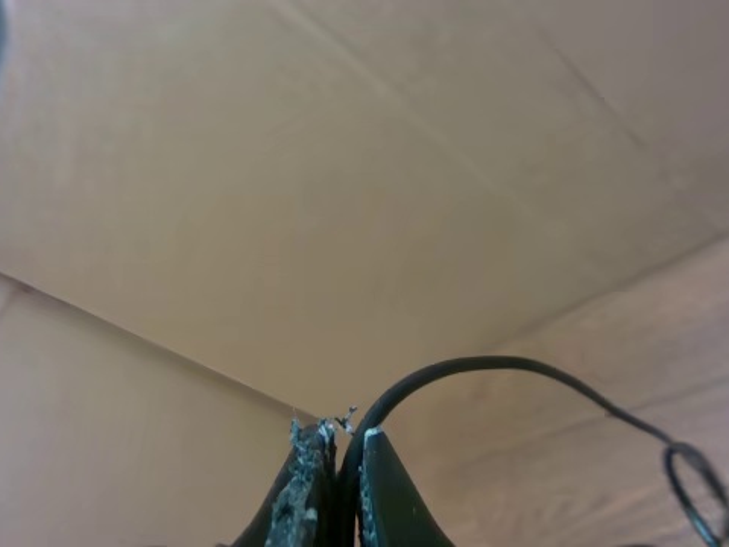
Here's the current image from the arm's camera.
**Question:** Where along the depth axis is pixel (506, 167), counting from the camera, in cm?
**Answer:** 54.8 cm

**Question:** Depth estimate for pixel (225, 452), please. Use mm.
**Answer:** 1008 mm

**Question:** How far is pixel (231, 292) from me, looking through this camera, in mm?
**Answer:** 773 mm

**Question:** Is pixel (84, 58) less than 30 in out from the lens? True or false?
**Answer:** true

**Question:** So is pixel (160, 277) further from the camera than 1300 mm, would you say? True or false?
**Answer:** false

